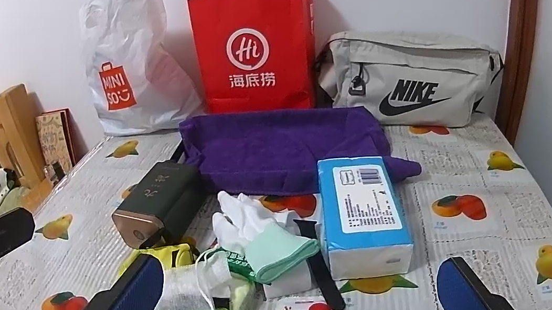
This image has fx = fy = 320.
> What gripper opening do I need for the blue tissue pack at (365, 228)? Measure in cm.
I'd put it at 8.8 centimeters.
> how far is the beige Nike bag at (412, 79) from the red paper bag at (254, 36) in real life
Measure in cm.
~30.8 centimeters
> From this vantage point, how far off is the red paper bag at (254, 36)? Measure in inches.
Roughly 22.7 inches from the viewpoint.
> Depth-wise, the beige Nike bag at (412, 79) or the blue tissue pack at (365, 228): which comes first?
The blue tissue pack, it seems.
